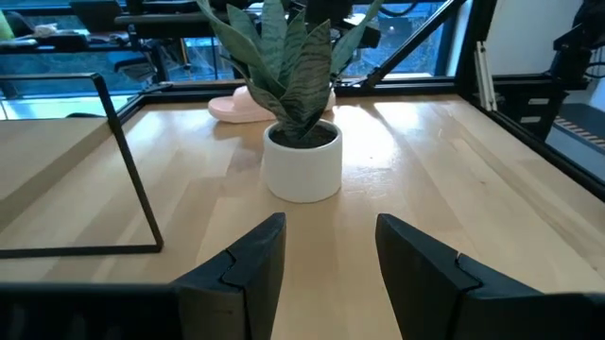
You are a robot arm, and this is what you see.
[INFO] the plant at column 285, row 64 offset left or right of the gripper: Left: 0.03 m.
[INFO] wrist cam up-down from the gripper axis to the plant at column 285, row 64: Up: 0.05 m.
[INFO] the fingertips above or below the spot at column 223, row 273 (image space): Above.
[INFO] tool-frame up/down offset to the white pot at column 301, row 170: Down: 0.06 m.
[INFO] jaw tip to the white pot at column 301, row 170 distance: 0.25 m.
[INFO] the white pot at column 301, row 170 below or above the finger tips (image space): Above.
